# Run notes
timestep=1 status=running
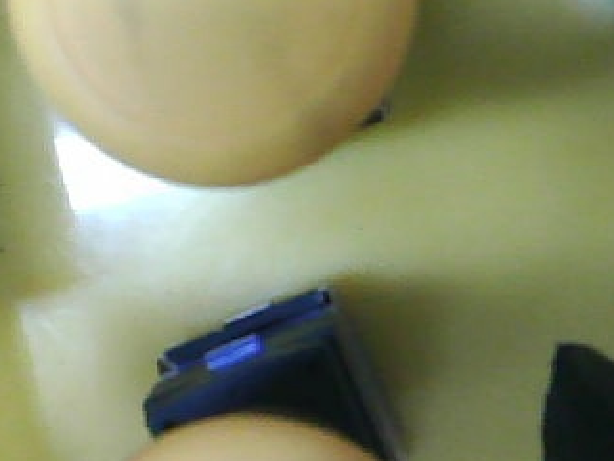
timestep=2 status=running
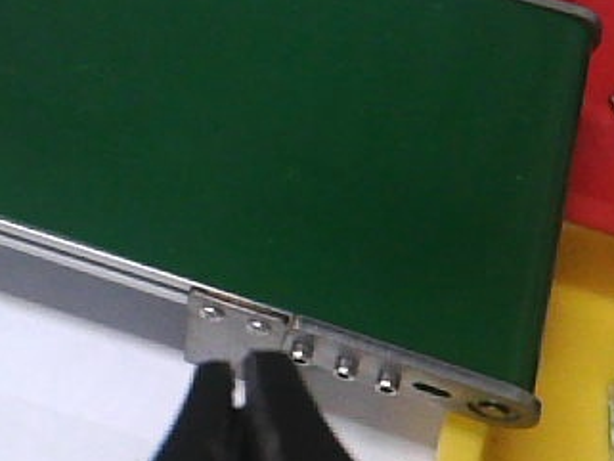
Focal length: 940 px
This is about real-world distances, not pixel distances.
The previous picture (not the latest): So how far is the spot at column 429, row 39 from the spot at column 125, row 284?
7 cm.
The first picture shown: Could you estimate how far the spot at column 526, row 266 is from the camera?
16 cm.
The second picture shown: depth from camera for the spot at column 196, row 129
32 cm.
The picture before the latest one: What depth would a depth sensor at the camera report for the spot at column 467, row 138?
16 cm.
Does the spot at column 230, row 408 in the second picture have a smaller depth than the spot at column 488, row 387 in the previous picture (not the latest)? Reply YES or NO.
YES.
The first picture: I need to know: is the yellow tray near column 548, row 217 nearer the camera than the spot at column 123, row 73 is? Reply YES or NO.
NO.
